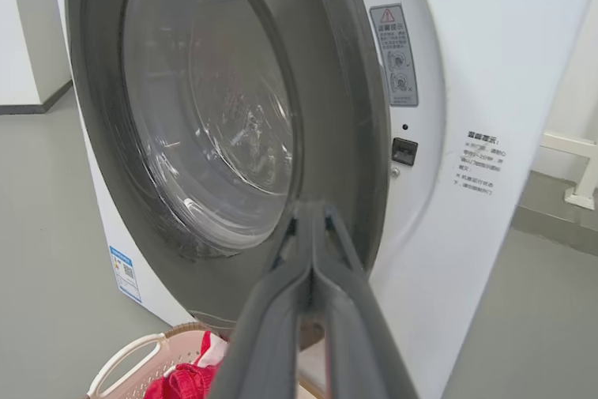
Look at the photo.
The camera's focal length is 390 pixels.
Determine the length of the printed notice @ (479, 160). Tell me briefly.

Probably 5.0 cm.

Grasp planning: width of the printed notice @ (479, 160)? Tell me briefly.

3.5 cm wide.

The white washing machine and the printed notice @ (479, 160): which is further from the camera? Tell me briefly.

The printed notice.

